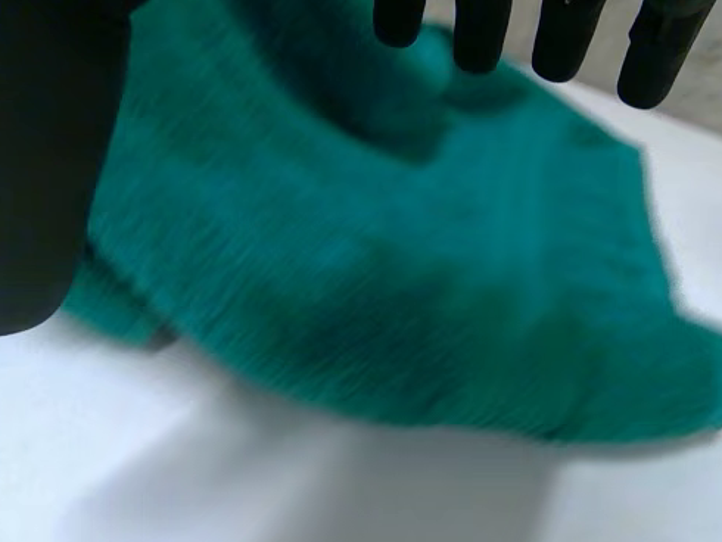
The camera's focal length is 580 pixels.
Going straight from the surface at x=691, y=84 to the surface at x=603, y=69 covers 90 mm.
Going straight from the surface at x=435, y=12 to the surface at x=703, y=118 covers 326 mm.
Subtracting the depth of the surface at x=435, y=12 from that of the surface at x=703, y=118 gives -109 mm.
